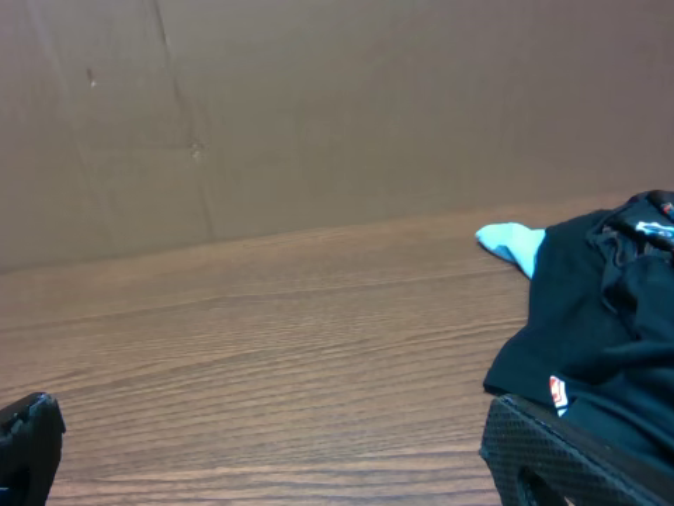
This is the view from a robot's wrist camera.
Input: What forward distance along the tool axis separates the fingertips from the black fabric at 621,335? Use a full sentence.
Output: Ignoring sideways offset, the black fabric at 621,335 is ahead of the fingertips along the tool axis by 20 cm.
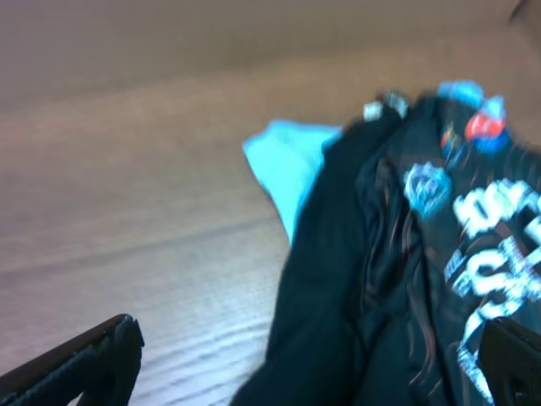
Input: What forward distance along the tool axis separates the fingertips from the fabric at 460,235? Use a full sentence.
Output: Ignoring sideways offset, the fabric at 460,235 is ahead of the fingertips along the tool axis by 17 cm.
